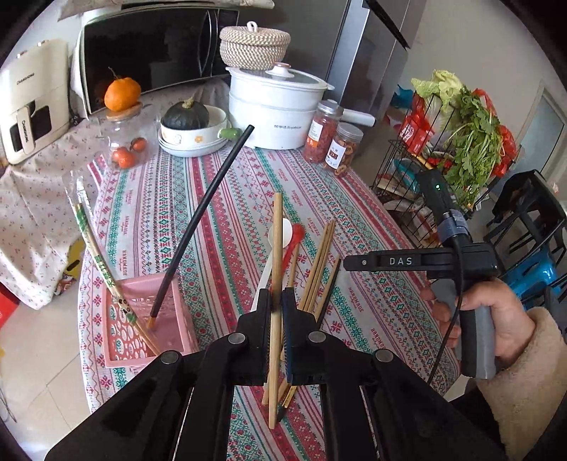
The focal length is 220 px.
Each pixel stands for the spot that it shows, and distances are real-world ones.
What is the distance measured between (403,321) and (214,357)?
314 millimetres

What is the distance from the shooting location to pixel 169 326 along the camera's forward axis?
225 mm

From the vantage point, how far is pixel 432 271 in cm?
17.5

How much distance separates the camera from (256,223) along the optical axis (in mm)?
358

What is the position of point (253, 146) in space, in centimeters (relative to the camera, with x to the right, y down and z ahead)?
(-5.8, -22.4, 49.3)

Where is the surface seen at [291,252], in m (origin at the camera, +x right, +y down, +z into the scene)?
(0.022, 0.020, 0.335)

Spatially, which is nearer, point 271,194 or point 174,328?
point 174,328

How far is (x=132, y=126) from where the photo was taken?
342 millimetres

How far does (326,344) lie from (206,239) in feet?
0.913

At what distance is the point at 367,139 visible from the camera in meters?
1.444

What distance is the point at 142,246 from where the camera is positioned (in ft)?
0.941

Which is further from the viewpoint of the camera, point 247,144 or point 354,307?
point 247,144

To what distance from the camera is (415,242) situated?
21.94 inches

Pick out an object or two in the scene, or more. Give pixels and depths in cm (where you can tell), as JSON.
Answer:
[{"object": "pink perforated basket", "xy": [141, 319], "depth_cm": 17.8}, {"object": "white steamer pot", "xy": [276, 106], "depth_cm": 39.4}, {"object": "green squash", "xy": [185, 116], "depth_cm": 36.8}, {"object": "microwave", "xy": [152, 53]}, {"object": "glass jar", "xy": [124, 141]}, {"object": "wooden chopstick", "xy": [275, 269], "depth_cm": 13.3}]

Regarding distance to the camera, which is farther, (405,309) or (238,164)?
(238,164)

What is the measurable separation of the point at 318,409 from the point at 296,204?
33.7 centimetres

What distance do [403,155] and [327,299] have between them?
18.01 inches

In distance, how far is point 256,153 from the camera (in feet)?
1.591
